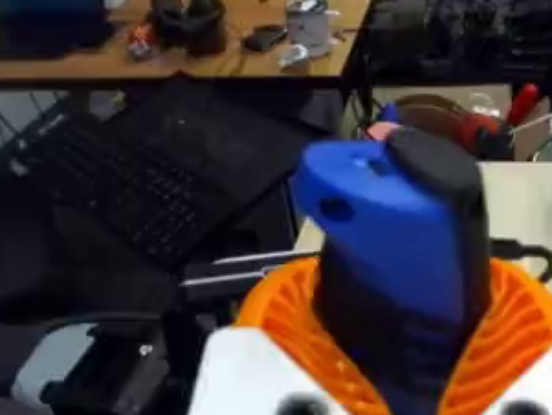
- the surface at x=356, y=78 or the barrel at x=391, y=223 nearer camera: The barrel at x=391, y=223.
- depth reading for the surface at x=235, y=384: 150 millimeters.
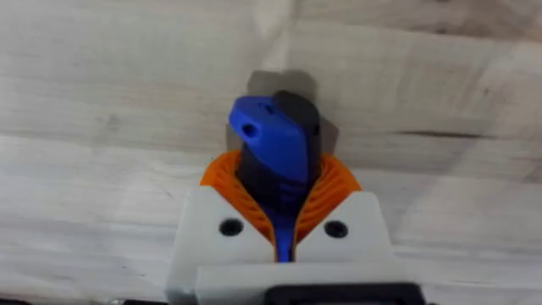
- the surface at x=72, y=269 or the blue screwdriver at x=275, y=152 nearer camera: The blue screwdriver at x=275, y=152.
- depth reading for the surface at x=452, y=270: 284 millimeters.
